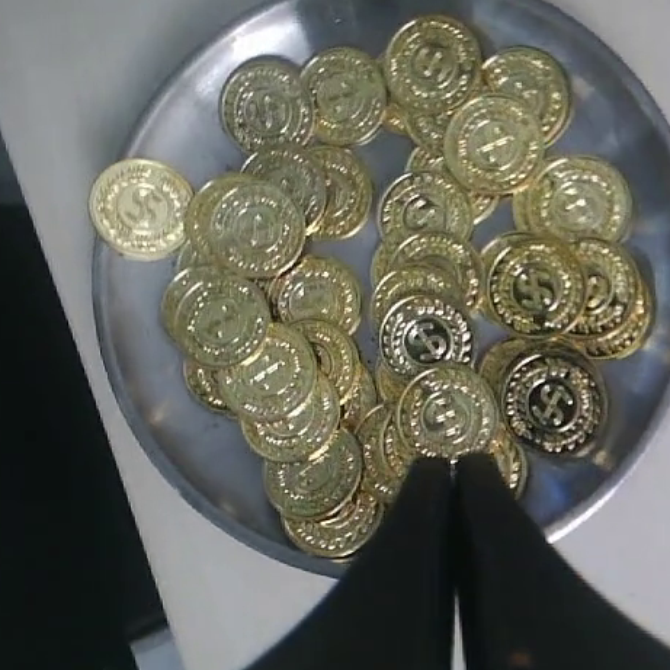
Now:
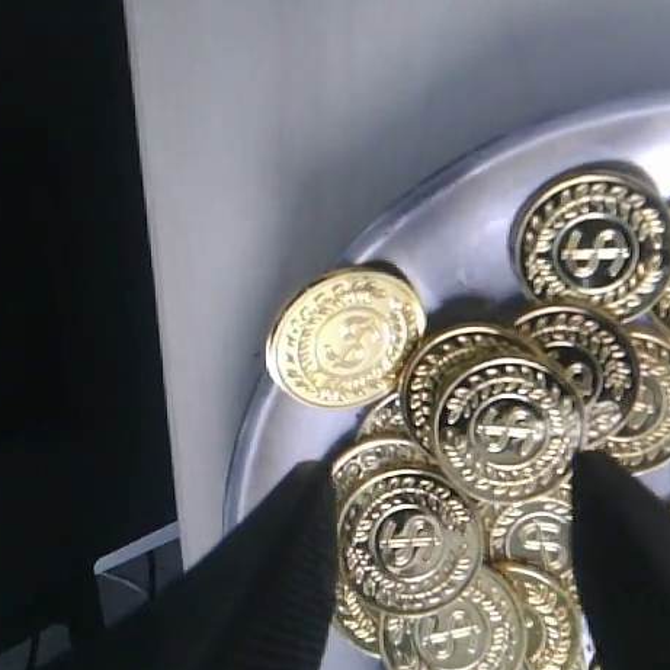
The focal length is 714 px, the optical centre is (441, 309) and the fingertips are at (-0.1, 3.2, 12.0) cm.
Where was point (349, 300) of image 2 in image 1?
[129, 180]
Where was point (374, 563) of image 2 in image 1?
[204, 342]
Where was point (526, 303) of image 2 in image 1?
[246, 156]
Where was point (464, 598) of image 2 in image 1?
[267, 345]
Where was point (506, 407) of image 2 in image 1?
[249, 215]
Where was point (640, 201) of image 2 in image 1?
[274, 73]
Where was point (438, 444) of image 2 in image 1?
[219, 253]
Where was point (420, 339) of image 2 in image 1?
[191, 198]
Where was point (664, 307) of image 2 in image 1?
[321, 128]
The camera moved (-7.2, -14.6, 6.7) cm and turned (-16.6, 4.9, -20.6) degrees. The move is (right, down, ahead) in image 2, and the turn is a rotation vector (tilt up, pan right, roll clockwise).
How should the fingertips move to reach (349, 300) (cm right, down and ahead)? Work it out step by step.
Same point in image 1: (129, 180)
Lens distortion: small
Corrected for the turn = (129, 180) rotated by (16.6, -4.9, 20.6) degrees = (126, -197)
Shift in y = -197 − 300 = -497 px
Pixels from centre = -197 − 309 = -506 px
Depth = (focal length × move down − pixels from centre × move ahead) / shift = (714 × (-14.6) − (-506) × 6.7) / (-497) = (-10424.4 − (-3390.2)) / (-497) = -7034.2 / (-497) = 14.2 cm
Right of the camera = (x − centre x) × depth / focal length = (349 − 441) × 14.2 / 714 = -1.8 cm
Down from the camera = (y − centre y) × depth / focal length = (300 − 309) × 14.2 / 714 = -0.2 cm
Offset = (right, down, depth) − fingertips = (-1.8, -0.2, 14.2) − (-0.1, 3.2, 12.0) = (-1.7, -3.4, 2.2) cm
Is that point where the fingertips would close? no
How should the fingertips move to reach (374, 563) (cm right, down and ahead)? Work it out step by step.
Same point in image 1: (204, 342)
Lens distortion: small
Corrected for the turn = (204, 342) rotated by (16.6, -4.9, 20.6) degrees = (164, 28)
Shift in y = 28 − 563 = -535 px
Pixels from centre = 28 − 309 = -281 px
Depth = (focal length × move down − pixels from centre × move ahead) / shift = (714 × (-14.6) − (-281) × 6.7) / (-535) = (-10424.4 − (-1882.7)) / (-535) = -8541.7 / (-535) = 16.0 cm
Right of the camera = (x − centre x) × depth / focal length = (374 − 441) × 16.0 / 714 = -1.5 cm
Down from the camera = (y − centre y) × depth / focal length = (563 − 309) × 16.0 / 714 = 5.7 cm
Offset = (right, down, depth) − fingertips = (-1.5, 5.7, 16.0) − (-0.1, 3.2, 12.0) = (-1.4, 2.5, 4.0) cm
Is that point where the fingertips would close? no
